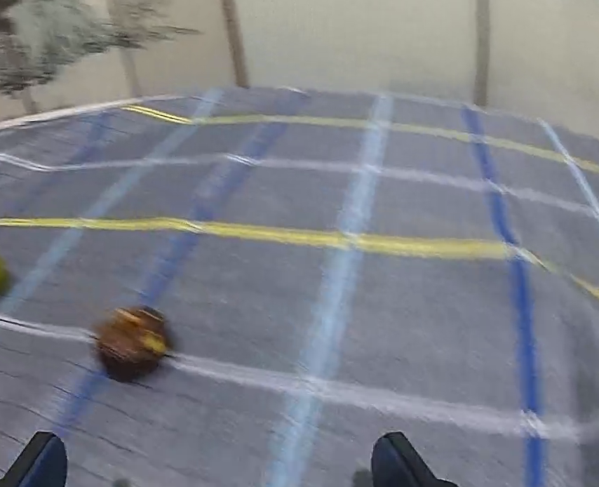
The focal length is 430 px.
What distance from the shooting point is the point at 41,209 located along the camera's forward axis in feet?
1.12

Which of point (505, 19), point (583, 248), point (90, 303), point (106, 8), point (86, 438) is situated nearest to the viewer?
point (86, 438)

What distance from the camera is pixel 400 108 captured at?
1.564ft

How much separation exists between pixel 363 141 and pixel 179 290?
0.788ft

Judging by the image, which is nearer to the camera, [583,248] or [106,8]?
[583,248]

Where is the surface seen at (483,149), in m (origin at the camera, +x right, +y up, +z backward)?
(0.180, 0.096, -0.386)

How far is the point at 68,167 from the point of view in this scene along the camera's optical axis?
1.371 ft

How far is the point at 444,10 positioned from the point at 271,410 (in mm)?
778

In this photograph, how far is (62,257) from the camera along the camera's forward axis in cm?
27.7

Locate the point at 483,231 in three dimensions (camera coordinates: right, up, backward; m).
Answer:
(0.126, 0.012, -0.276)

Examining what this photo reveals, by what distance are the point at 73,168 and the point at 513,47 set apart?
74.7 cm

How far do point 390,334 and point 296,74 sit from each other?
76.0 cm

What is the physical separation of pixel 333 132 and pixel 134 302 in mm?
267

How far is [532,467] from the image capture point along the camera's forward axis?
14.3 cm

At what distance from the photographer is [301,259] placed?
0.26 meters

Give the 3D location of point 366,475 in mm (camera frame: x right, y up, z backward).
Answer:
(29, -86, -147)

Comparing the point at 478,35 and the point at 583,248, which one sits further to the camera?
the point at 478,35

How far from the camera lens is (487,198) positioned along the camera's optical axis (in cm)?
31.2

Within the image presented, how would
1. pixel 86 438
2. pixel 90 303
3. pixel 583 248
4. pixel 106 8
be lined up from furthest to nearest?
pixel 106 8, pixel 583 248, pixel 90 303, pixel 86 438

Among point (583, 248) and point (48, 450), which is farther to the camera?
point (583, 248)

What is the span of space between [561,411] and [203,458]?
161 mm

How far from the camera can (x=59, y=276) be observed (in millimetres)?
258

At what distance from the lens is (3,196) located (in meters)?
0.38
